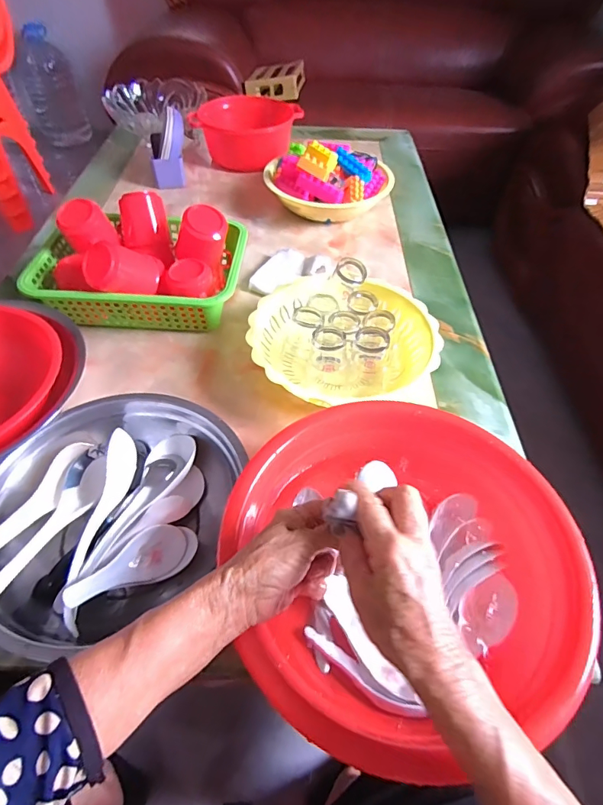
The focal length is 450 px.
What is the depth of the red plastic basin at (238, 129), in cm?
106.2
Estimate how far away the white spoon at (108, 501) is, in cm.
44.4
